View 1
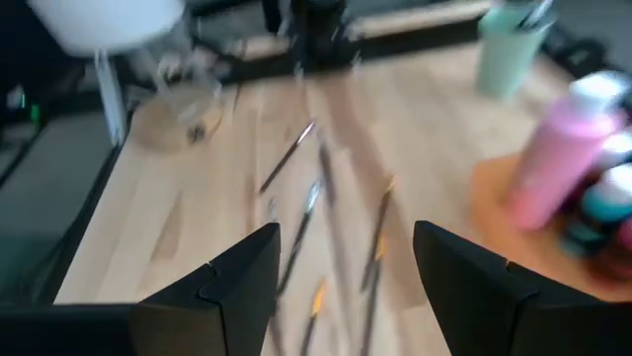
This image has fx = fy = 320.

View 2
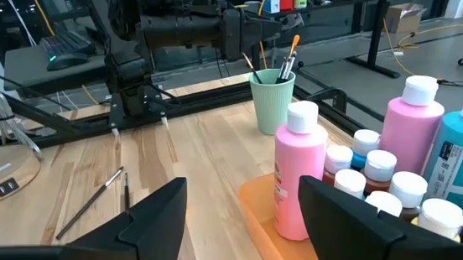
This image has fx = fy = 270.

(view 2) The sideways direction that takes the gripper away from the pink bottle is left.
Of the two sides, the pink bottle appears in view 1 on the right.
